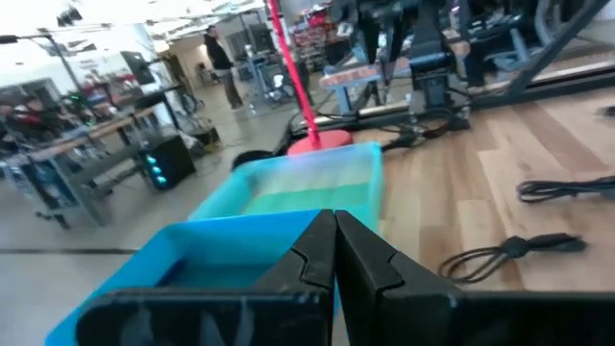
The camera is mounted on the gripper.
What is the projected distance from the fingertips to the blue bin at (229, 249) along the approach direction? Answer in a sentence.
Answer: The blue bin at (229, 249) lies ahead of the gripper tips, along the gripper axis, by 24.9 centimeters.
What translation, sideways and vertical only, points the jaws at the blue bin at (229, 249)? Answer in a sentence.
Answer: To face the blue bin at (229, 249) head-on, the hand should translate 11.5 centimeters left and 17.1 centimeters down.
Tell me the distance from the viewpoint to the teal bin at (325, 179). Answer in a sentence.
Answer: From the look of it, the teal bin at (325, 179) is 53.4 centimeters from the camera.
